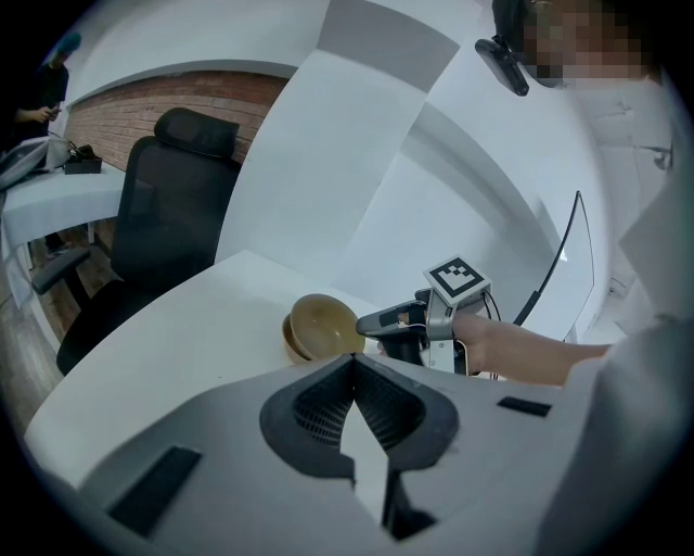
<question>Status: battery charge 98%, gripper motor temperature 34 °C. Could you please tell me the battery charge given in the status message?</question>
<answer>It is 98%.</answer>
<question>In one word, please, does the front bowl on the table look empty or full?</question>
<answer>Empty</answer>
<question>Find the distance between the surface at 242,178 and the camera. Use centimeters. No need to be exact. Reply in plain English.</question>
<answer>The surface at 242,178 appears at a camera distance of 41 centimeters.</answer>
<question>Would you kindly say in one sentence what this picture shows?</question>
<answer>It shows a wide-angle view from a gripper of a white table, where someone is using a second hand-held gripper beside two brownish bowls.</answer>
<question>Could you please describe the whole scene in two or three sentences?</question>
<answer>A gripper in the foreground faces a white table with two brownish bowls on it, and a person's arm reaches in from the right with another hand-held gripper carrying a black-and-white square marker. A black office chair stands to the left of the table, in front of a brick-patterned wall. Another person stands in the background at the far left, near a second table.</answer>
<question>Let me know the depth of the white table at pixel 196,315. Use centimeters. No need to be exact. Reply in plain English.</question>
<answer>The camera sees the white table at pixel 196,315 at a depth of 20 centimeters.</answer>
